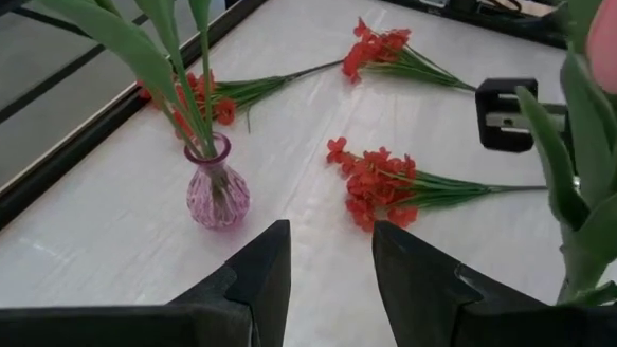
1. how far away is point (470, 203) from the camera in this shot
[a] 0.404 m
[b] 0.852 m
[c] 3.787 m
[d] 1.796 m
[a]
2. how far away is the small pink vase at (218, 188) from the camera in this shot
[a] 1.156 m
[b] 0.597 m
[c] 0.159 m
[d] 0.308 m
[d]
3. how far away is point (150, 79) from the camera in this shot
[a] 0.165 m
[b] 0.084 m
[a]
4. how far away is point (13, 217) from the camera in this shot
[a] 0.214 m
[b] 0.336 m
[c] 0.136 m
[b]
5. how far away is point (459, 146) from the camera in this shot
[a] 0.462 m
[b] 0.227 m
[a]
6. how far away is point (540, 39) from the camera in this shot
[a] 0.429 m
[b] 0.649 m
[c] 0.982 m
[b]
